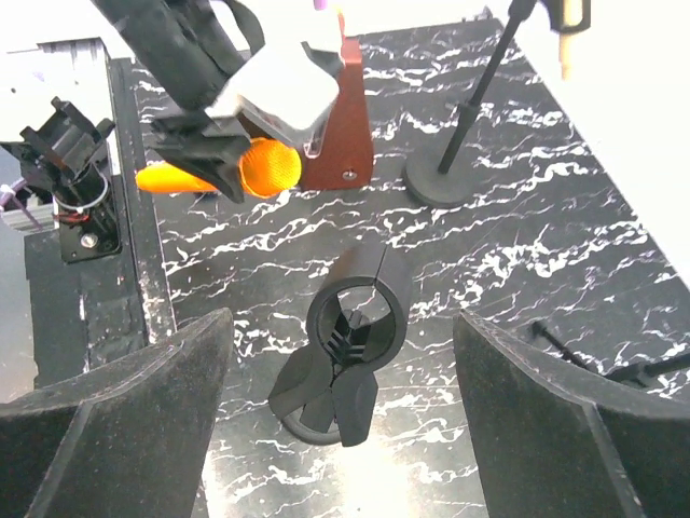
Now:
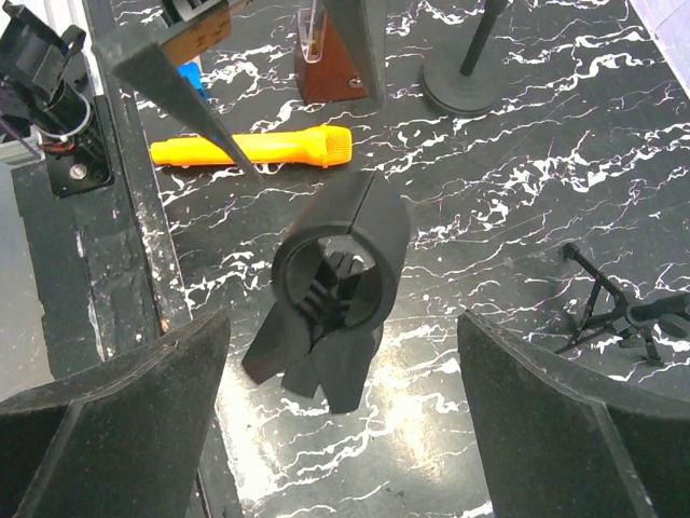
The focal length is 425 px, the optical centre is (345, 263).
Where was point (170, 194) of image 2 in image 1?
[174, 265]
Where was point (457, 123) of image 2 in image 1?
[435, 213]
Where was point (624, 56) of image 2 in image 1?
[572, 166]
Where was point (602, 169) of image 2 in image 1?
[561, 258]
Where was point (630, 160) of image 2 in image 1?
[584, 250]
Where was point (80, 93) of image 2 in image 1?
[100, 172]
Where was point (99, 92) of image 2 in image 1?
[116, 172]
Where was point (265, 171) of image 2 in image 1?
[264, 247]
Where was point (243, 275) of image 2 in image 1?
[238, 343]
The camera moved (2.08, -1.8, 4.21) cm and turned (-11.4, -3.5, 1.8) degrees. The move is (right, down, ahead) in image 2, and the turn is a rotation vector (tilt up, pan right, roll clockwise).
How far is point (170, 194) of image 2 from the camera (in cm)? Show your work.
Same point in image 1: (174, 265)
Lens distortion: small
Without the rotation = (174, 265) rotated by (11.4, 3.5, -1.8) degrees = (200, 185)
Parallax in x = 200 - 170 = 30 px
Pixels from centre = 200 - 345 = -145 px
Depth = (focal length * move right - pixels from centre * move ahead) / parallax = (425 * 2.08 - (-145) * 4.21) / 30 = (884 - (-610.45)) / 30 = 1494.45 / 30 = 49.8 cm
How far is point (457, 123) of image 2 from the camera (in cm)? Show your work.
Same point in image 1: (435, 213)
Lens distortion: small
Without the rotation = (435, 213) rotated by (11.4, 3.5, -1.8) degrees = (464, 119)
Parallax in x = 464 - 457 = 7 px, too small to triangulate
Estimated depth ≈ 54.5 cm
